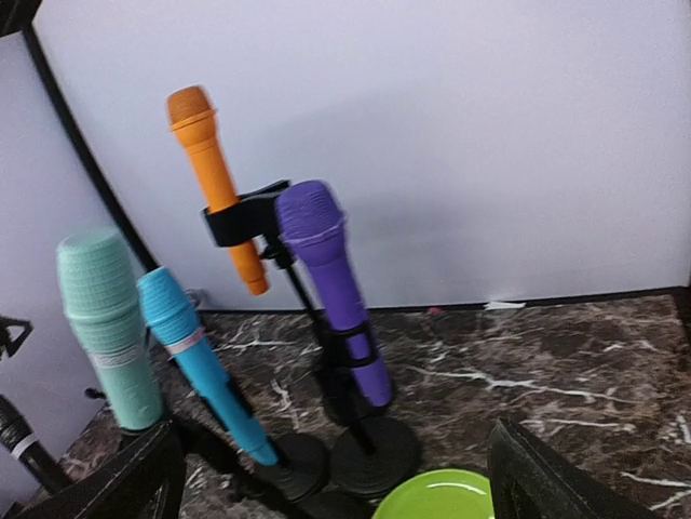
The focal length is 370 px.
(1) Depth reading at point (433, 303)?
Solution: 63.4 centimetres.
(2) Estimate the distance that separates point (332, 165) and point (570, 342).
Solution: 43.3 centimetres.
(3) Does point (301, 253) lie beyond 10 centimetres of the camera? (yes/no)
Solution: Yes.
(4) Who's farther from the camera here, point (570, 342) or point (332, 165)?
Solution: Point (332, 165).
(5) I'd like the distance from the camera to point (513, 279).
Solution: 53.9 centimetres.
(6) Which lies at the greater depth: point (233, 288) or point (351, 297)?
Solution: Point (233, 288).
